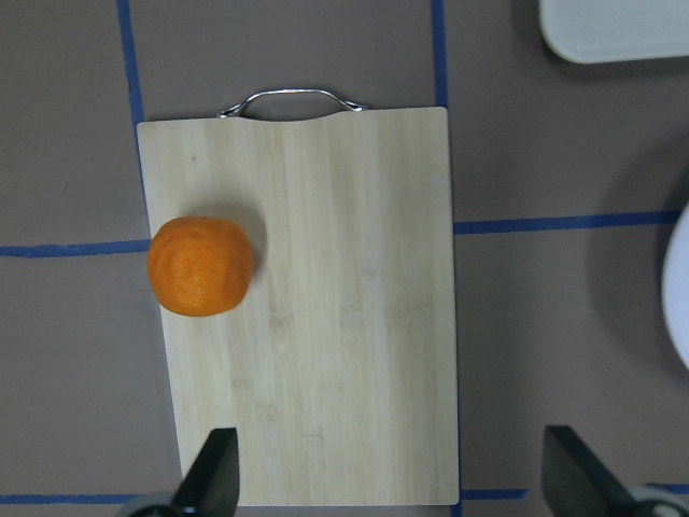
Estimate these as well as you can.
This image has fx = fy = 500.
I want to know how far the point at column 171, row 31 is from the camera.
=> 0.385 metres
please estimate depth for the point at column 311, row 68
=> 0.385 metres
How far from the camera would you say the point at column 19, row 209 is?
=> 0.418 metres
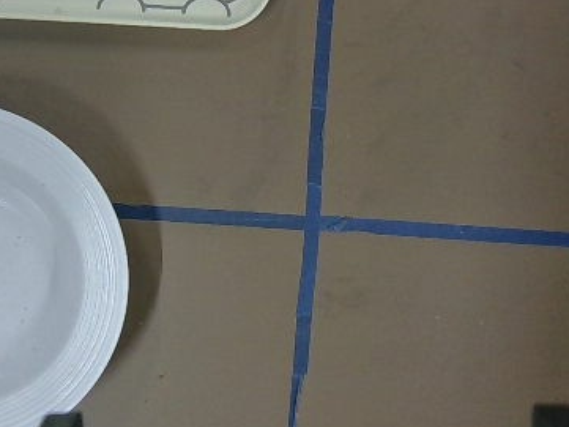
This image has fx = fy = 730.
I want to know how far the point at column 287, row 407 is from the camera.
=> 0.505 metres
please estimate depth for the point at column 276, row 211
=> 0.491 metres
How far from the camera would you say the point at column 114, row 35 is?
=> 0.472 metres
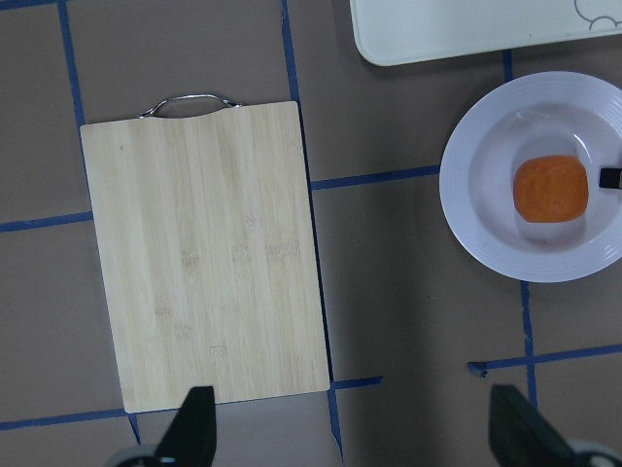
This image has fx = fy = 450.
I want to know how far the point at column 566, row 289 is from the camera.
=> 0.530 metres
please estimate depth for the point at column 458, row 94
=> 0.509 metres
How far from the camera would you say the point at column 327, row 180 is?
=> 0.515 metres
